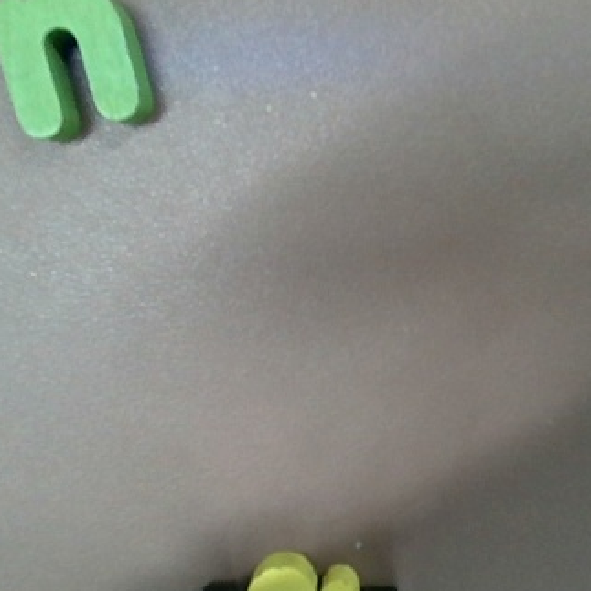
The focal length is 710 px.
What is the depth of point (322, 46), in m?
0.13
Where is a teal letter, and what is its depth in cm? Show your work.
Location: (30, 22)
Endpoints: (6, 78), (138, 40)
Apparent span = sqrt((138 - 6)^2 + (78 - 40)^2) = 137 px
Actual span: about 2.5 cm
Depth = focal length * actual span / apparent span = 710 * 2.5 / 137 = 13.0 cm
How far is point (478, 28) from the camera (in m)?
0.13
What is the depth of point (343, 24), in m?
0.13
